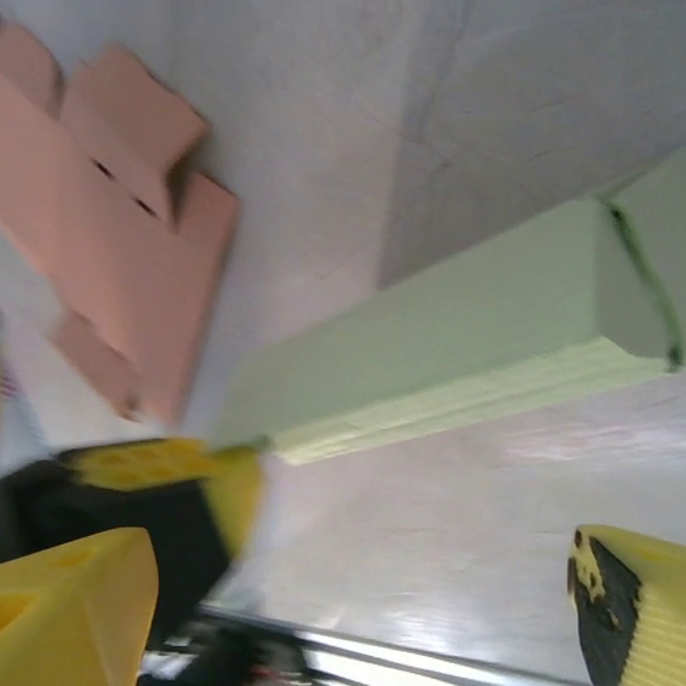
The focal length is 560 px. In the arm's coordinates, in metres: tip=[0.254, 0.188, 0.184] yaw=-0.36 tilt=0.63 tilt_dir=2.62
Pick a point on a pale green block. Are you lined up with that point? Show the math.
Pale green block: pixel (539, 317)
Going straight down, the gripper lands at: (509, 407)
Offset right in the image ≈ 0.006 m
Offset up in the image ≈ 0.026 m
Image right, in the arm's axes = (cos(yaw), sin(yaw)) = (cos(-0.36), sin(-0.36)) = (0.936, -0.352)
Image up, in the arm's axes = (-sin(yaw), cos(yaw)) = (0.352, 0.936)
Move = offset right × image right + offset up × image up = 0.006 × (0.936, -0.352) + 0.026 × (0.352, 0.936) = (0.015, 0.022) m
Target = tip + move = (0.254, 0.188) + (0.015, 0.022) = (0.269, 0.210) m
Distance to move = √(0.015² + 0.022²) = 0.027 m
Lined up (within 0.02 m)? 0.027 ≥ 0.02, so no
